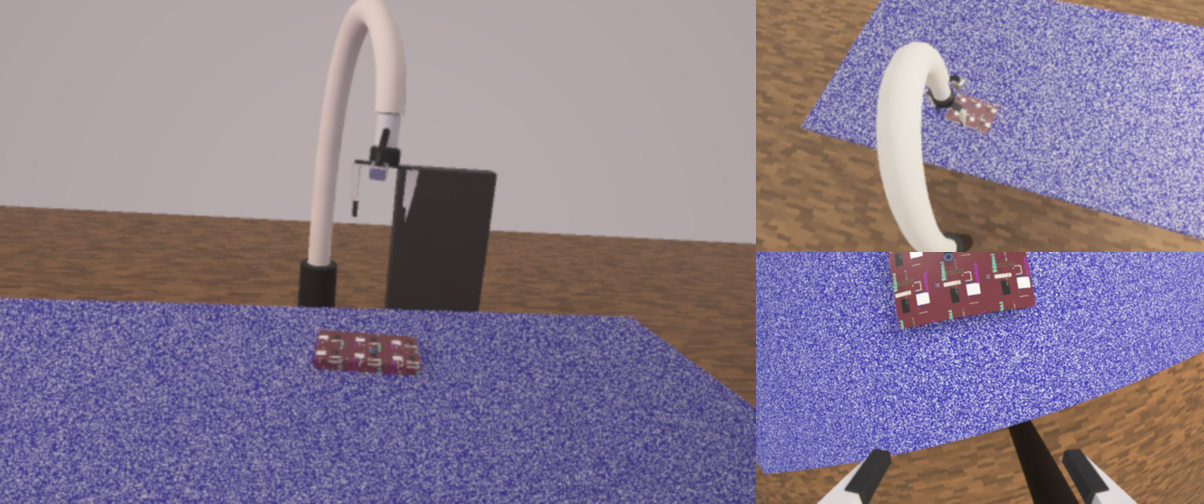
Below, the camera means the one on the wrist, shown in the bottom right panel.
Measured from the camera, the book near [958, 284] is 0.256 metres away.
Measured from the camera, the nut near [948, 254] is 0.244 metres away.
The Euclidean distance from the book near [958, 284] to the nut near [948, 254] measures 0.041 metres.
Relative to the camera, point [800, 381] sits at a depth of 0.292 metres.
The camera is separated from point [1007, 434] by 1.252 metres.
By my estimate, point [795, 390] is 0.296 metres from the camera.
Point [795, 390] and point [800, 381] are 0.025 metres apart.
